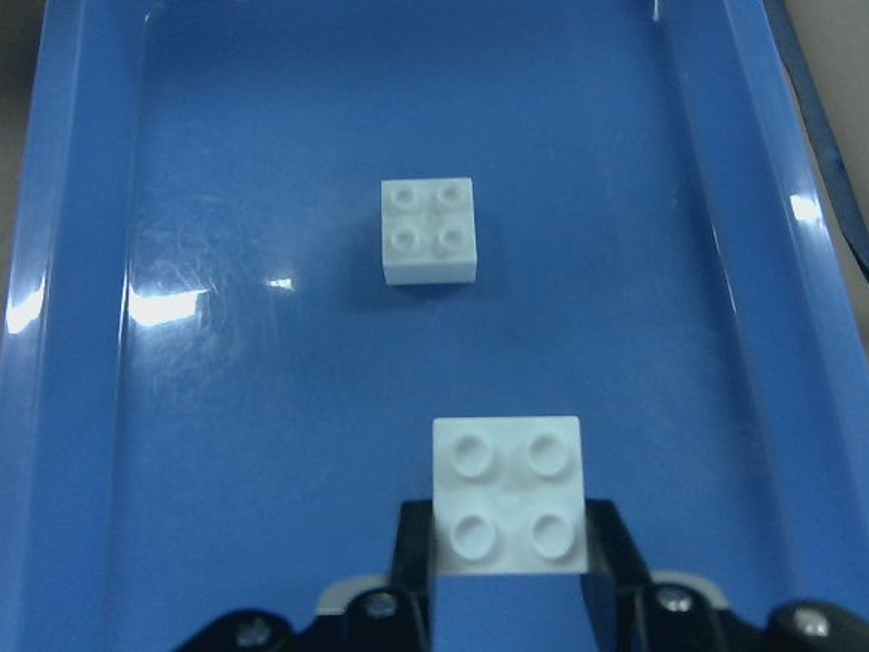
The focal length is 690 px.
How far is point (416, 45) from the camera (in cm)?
28.3
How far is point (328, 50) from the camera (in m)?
0.281
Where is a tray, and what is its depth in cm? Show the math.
Location: (222, 394)
Endpoints: (11, 292), (844, 292)
Apparent size = 844 − 11 = 833 px
Physical size ≈ 26.0 cm
Depth = focal length × physical size / apparent size = 690 × 26.0 / 833 = 21.5 cm
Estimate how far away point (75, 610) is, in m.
0.206
